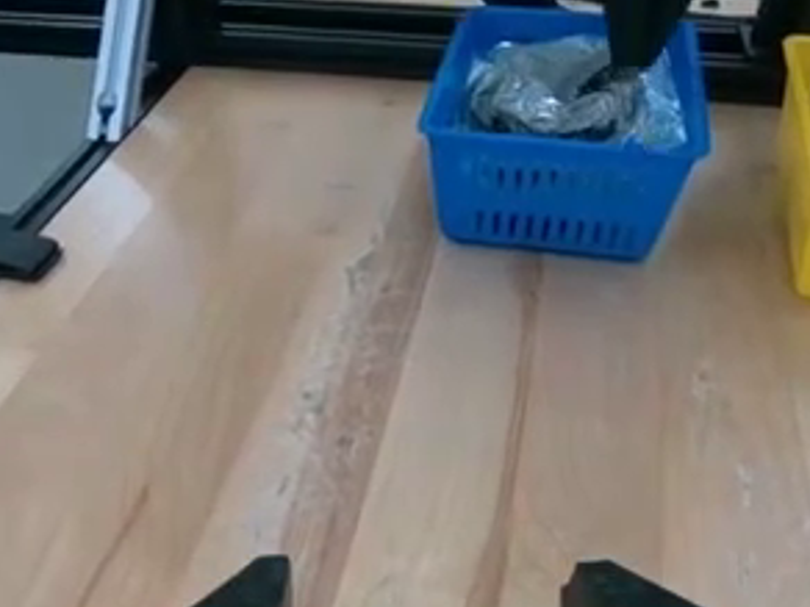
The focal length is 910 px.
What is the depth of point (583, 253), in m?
0.385
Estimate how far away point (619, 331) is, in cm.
35.1
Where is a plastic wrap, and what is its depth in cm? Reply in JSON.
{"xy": [545, 87], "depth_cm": 39.7}
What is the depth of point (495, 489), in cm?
29.3
